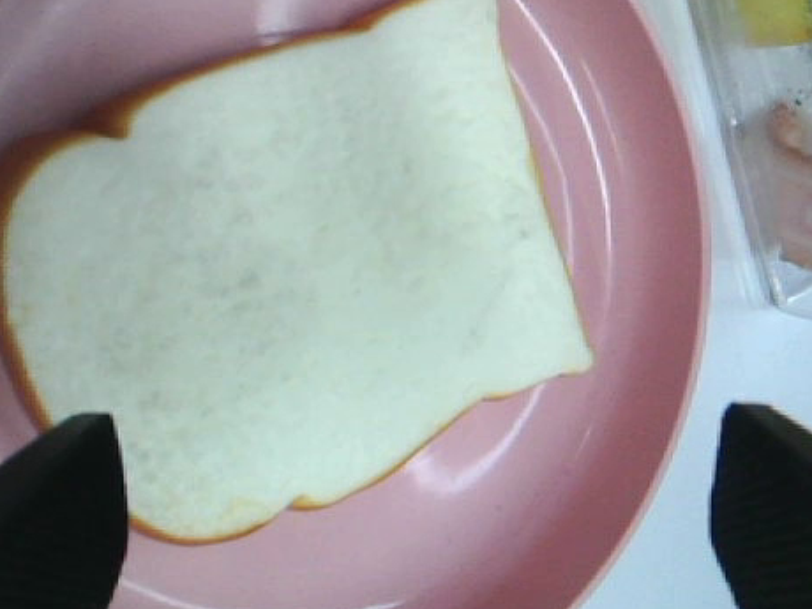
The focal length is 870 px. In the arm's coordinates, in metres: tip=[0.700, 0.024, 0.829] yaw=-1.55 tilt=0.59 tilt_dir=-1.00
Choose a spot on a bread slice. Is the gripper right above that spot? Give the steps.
Bread slice: pixel (308, 262)
Where the gripper would land: (236, 368)
Offset right in the image ≈ 0.015 m
Offset up in the image ≈ 0.023 m
Image right, in the arm's axes = (cos(yaw), sin(yaw)) = (cos(-1.55), sin(-1.55)) = (0.021, -1.000)
Image up, in the arm's axes = (-sin(yaw), cos(yaw)) = (1.000, 0.021)
Move = offset right · image right + offset up · image up = 0.015 · (0.021, -1.000) + 0.023 · (1.000, 0.021) = (0.023, -0.015) m
Goal = tip + move = (0.700, 0.024) + (0.023, -0.015) = (0.723, 0.009) m
Distance to move = √(0.023² + (-0.015)²) = 0.027 m
Lined up (within 0.02 m)? 0.027 ≥ 0.02, so no
